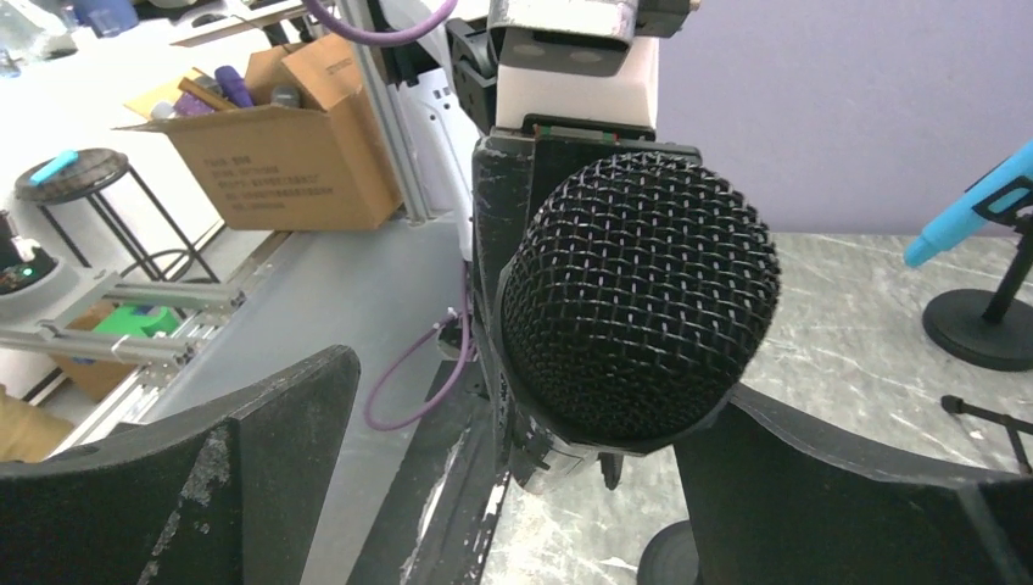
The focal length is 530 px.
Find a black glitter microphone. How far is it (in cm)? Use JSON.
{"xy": [636, 304], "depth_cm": 7.8}
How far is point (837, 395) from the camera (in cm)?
55.2
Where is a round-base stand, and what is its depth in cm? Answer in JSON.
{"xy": [981, 341], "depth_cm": 55.5}
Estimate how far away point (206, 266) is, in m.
2.349
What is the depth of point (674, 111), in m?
0.738
